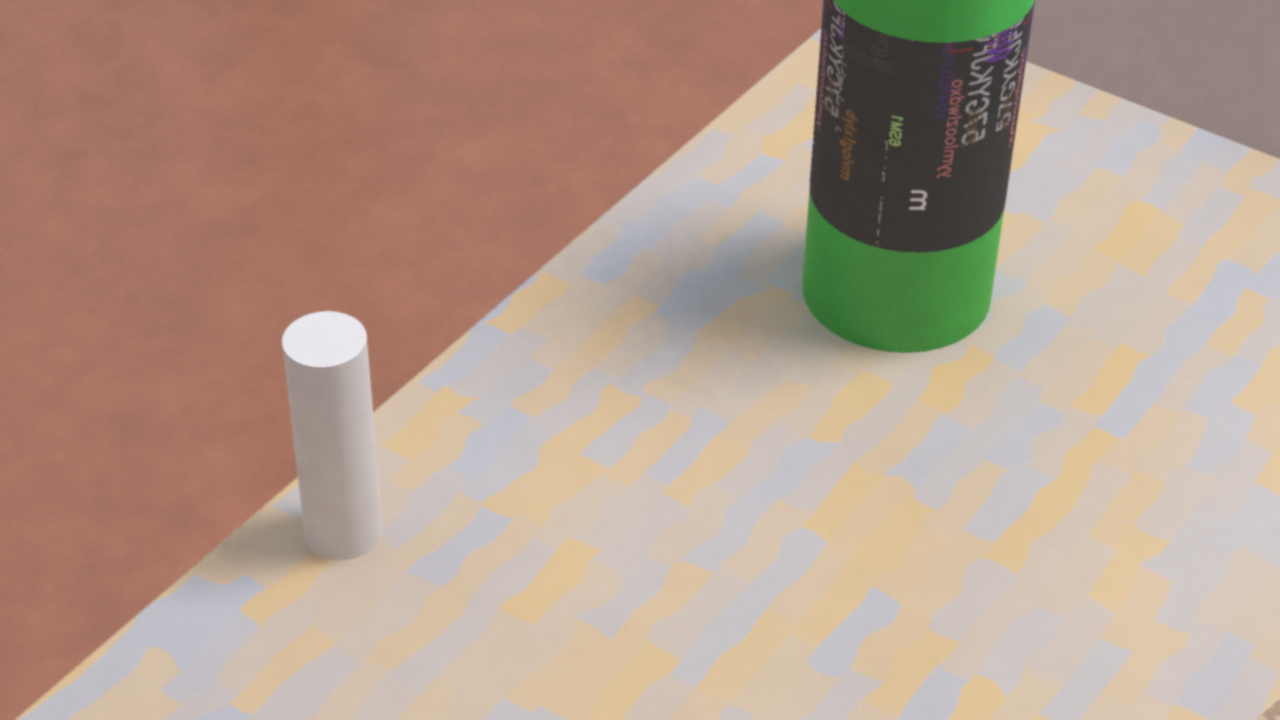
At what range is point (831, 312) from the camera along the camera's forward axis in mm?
743

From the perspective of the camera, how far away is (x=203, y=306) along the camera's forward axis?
2.089 m

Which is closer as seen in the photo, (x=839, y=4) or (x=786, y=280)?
(x=839, y=4)

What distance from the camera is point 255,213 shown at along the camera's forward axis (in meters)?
2.187

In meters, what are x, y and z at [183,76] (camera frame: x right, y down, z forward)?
(-0.445, -0.276, 2.344)

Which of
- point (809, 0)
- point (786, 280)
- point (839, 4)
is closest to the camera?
point (839, 4)

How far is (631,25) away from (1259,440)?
1.754 m

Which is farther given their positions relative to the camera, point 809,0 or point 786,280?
point 809,0

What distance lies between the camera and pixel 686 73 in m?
2.359

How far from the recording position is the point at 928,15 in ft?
2.162

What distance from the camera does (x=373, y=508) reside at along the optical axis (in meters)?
0.668

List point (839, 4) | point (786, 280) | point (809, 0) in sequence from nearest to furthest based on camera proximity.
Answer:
1. point (839, 4)
2. point (786, 280)
3. point (809, 0)

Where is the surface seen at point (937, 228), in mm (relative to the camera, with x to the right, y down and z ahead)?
(88, -39, 709)

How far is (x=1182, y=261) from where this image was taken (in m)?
0.776

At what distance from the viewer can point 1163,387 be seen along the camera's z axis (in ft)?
2.399

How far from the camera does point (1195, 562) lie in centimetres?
67.7

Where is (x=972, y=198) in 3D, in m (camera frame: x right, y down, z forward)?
(0.098, -0.047, 0.706)

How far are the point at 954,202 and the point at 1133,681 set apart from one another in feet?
0.494

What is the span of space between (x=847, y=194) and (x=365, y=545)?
0.574 feet

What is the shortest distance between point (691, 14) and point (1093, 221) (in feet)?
5.497

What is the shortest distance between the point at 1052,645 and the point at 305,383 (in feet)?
0.700

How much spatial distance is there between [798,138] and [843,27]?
146mm

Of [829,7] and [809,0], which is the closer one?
[829,7]
